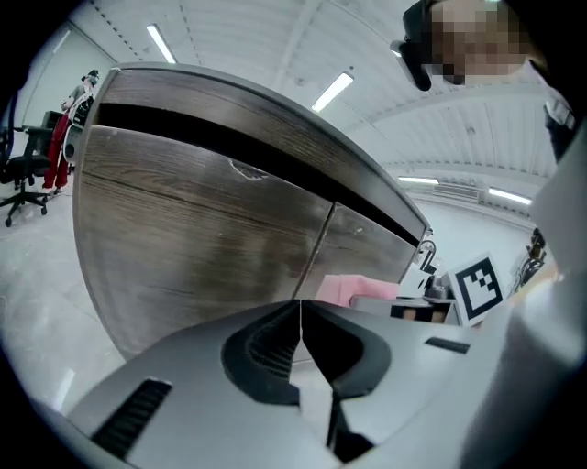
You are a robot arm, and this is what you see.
In terms of distance from the camera, by what margin does the spot at pixel (412,144) exceed the spot at pixel (227,165) (mm)?
Answer:
Close to 2069 millimetres.
Can you estimate how far the spot at pixel (422,203) is from the spot at pixel (412,144) (mm)?
Answer:
Close to 2193 millimetres.
What distance is there between the spot at pixel (215,199) and the spot at pixel (373,275) (mm)?
Answer:
About 353 millimetres, straight-line.
Which has the larger distance to the camera, the spot at pixel (291,125) or the spot at pixel (373,275)?
Answer:
The more distant is the spot at pixel (373,275).
How far does the camera sit from the spot at pixel (422,203) (mm)?
Answer:
It's roughly 3476 millimetres from the lens.
ok so the spot at pixel (374,225) and the spot at pixel (215,199), which one is further away from the camera in this shot
Answer:
Looks like the spot at pixel (374,225).
Between the spot at pixel (291,125) and the spot at pixel (374,225), how far is it (mm)?
Answer:
Approximately 225 millimetres.
